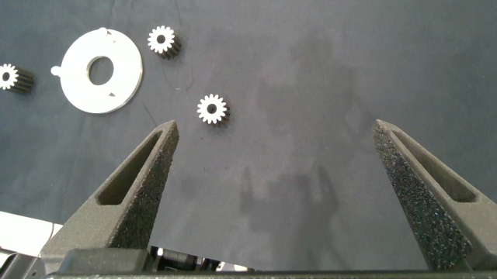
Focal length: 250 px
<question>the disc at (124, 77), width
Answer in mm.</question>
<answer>139</answer>
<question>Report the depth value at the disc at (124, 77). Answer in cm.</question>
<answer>39.2</answer>
